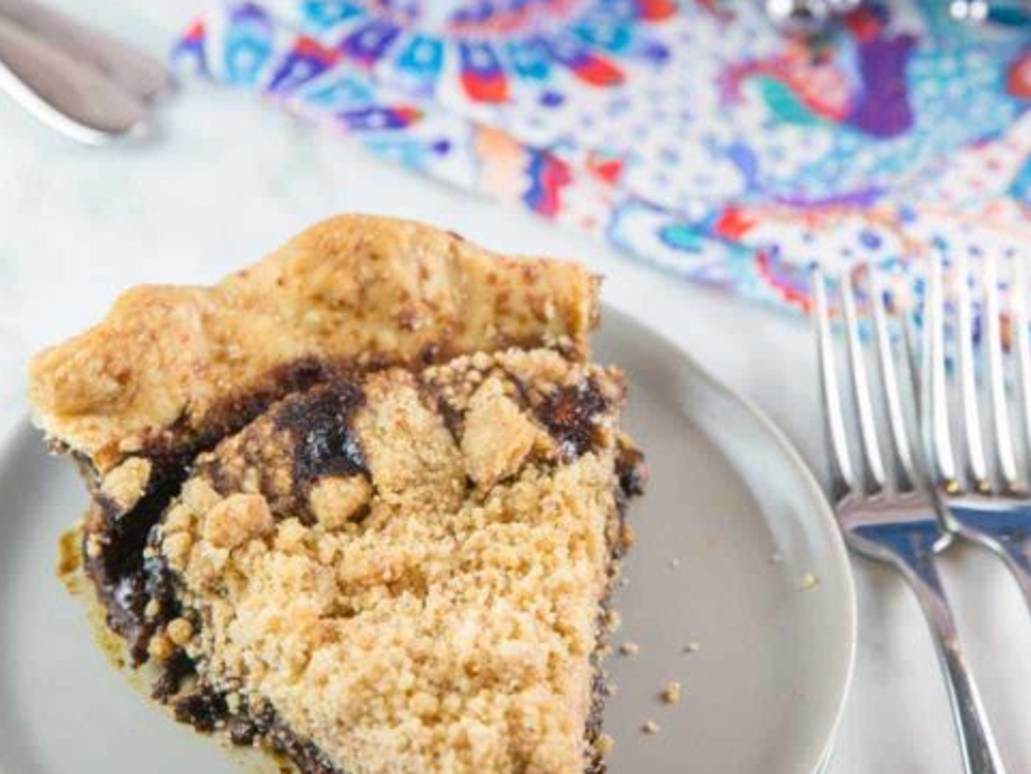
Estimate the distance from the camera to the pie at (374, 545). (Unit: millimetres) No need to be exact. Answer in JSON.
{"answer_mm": 557}
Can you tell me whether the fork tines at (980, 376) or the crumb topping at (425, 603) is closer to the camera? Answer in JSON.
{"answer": "crumb topping"}
